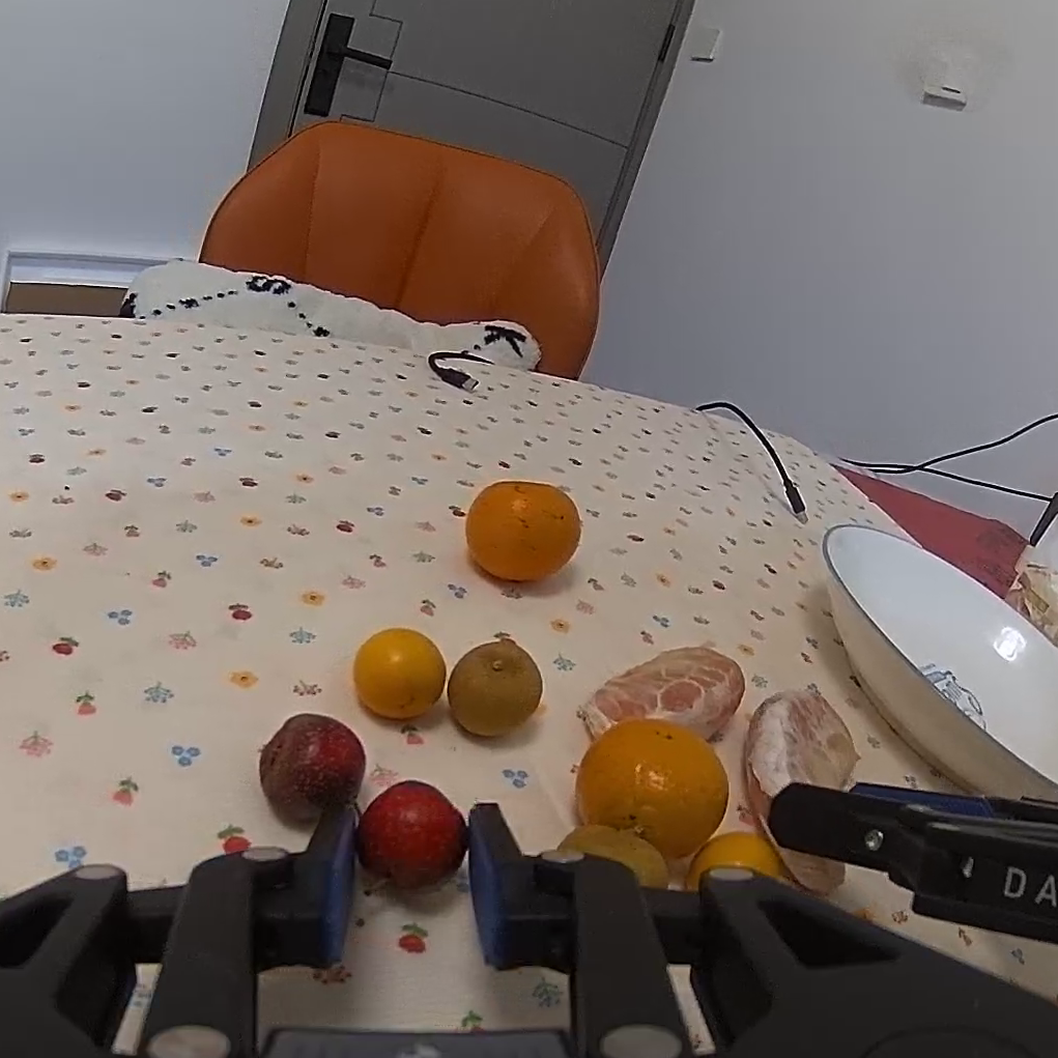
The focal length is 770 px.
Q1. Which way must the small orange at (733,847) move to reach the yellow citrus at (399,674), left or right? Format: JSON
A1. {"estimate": "left"}

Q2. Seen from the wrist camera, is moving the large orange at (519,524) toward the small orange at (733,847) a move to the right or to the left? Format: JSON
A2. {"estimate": "right"}

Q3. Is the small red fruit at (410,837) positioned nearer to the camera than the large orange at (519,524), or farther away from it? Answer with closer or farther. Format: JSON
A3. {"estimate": "closer"}

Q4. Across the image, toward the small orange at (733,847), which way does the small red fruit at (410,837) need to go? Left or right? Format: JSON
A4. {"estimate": "right"}

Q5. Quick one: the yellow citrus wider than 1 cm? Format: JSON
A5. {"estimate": true}

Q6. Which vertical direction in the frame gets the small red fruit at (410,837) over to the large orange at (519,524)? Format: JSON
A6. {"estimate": "up"}

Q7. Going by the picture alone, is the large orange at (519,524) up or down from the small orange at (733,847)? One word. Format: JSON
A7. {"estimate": "up"}

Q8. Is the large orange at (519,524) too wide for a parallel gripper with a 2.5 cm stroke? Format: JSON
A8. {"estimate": true}

